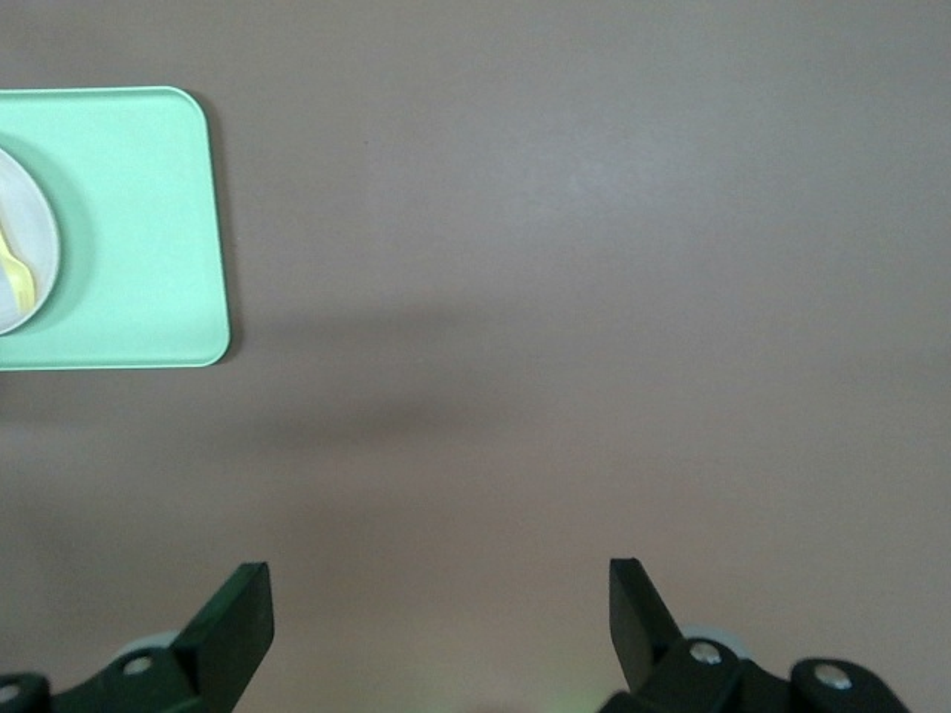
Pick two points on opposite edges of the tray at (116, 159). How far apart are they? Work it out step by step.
Real size ≈ 26.8 cm
Edges: (109, 89), (114, 366)
Size in the image = √((114 - 109)² + (366 - 89)²) = 277 px
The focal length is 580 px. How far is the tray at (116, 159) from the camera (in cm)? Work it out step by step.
Distance = focal length · real size / size in the image = 580 · 26.8 / 277 = 56.1 cm
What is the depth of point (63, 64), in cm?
53.2
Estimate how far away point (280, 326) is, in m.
0.58
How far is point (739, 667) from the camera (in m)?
0.10
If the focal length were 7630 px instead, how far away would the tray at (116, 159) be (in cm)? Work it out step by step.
Distance = focal length · real size / size in the image = 7630 · 26.8 / 277 = 738.2 cm
